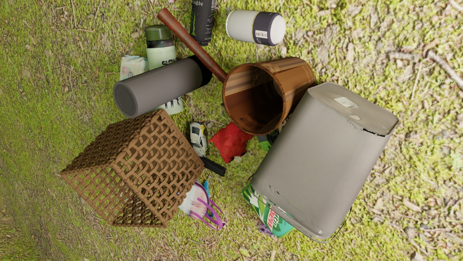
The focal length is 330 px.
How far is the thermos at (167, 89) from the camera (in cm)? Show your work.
Edges: (115, 103), (209, 70)
Real span across the view ≈ 23.4 cm
Apparent span = √((209 - 115)² + (103 - 70)²) = 100 px
Depth = focal length × real span / apparent span = 330 × 23.4 / 100 = 77.2 cm
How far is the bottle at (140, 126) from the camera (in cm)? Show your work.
Edges: (156, 110), (129, 142)
Real span across the view ≈ 13.6 cm
Apparent span = √((156 - 129)² + (142 - 110)²) = 42 px
Depth = focal length × real span / apparent span = 330 × 13.6 / 42 = 106.9 cm
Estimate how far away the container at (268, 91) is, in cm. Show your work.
Edges: (222, 86), (314, 85)
Real span across the view ≈ 18.1 cm
Apparent span = √((314 - 222)² + (86 - 85)²) = 92 px
Depth = focal length × real span / apparent span = 330 × 18.1 / 92 = 64.9 cm
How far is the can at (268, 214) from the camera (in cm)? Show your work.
Edges: (242, 189), (287, 234)
Real span across the view ≈ 15.6 cm
Apparent span = √((287 - 242)² + (234 - 189)²) = 64 px
Depth = focal length × real span / apparent span = 330 × 15.6 / 64 = 80.4 cm
